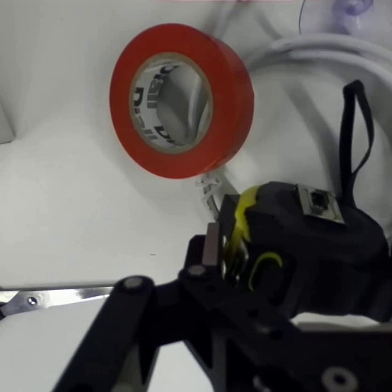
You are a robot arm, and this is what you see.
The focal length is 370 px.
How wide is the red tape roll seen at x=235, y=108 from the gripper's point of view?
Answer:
6.7 cm
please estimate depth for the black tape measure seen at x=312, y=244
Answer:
14.4 cm
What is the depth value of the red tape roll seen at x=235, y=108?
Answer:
15.4 cm
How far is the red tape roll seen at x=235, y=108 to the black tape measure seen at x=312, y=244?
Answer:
6.3 cm
